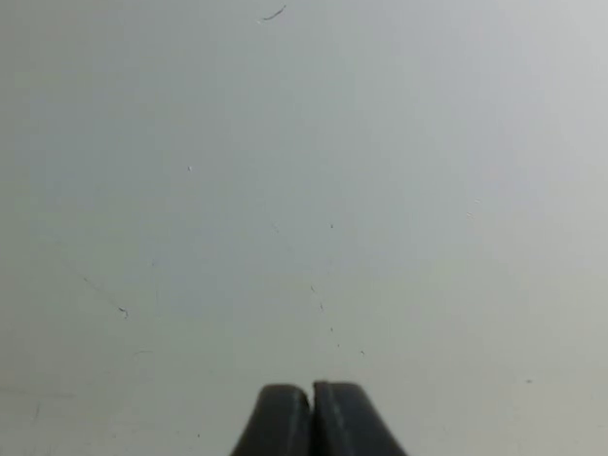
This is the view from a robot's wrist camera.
Could you estimate how far the spot at (304, 236) is from the camera?

It's roughly 80.9 cm from the lens.

Tell me how far it is between the spot at (7, 11) and the pale wall at (264, 96).

Just about 25.5 cm.

From this vantage point, how far off is the pale wall at (264, 96)?

78.7 cm from the camera.

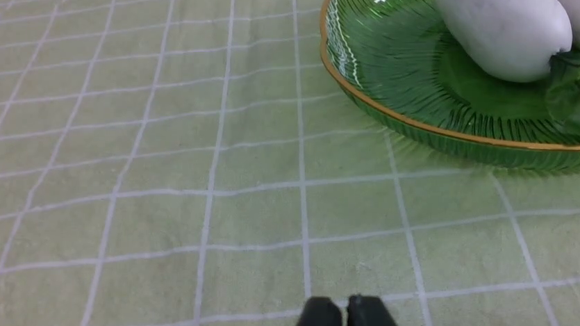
Could you estimate how far the spot at (556, 324) is from the camera?

It's roughly 23.8 cm from the lens.

Tell me how far it is between the spot at (556, 324) and the spot at (298, 158).

Just about 15.5 cm.

From this vantage point, how far off is the spot at (298, 158)?

33.7 cm from the camera.

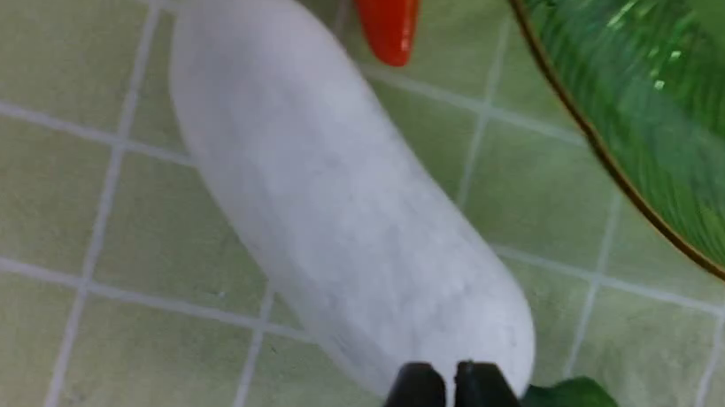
Could you estimate how far the spot at (289, 59) is from the camera?

It's roughly 18.1 cm from the lens.

Tell me how far it is between the spot at (582, 285) and the spot at (681, 130).

Just about 5.8 cm.

From this vantage point, how far off is the spot at (681, 130)?

24.4 cm from the camera.

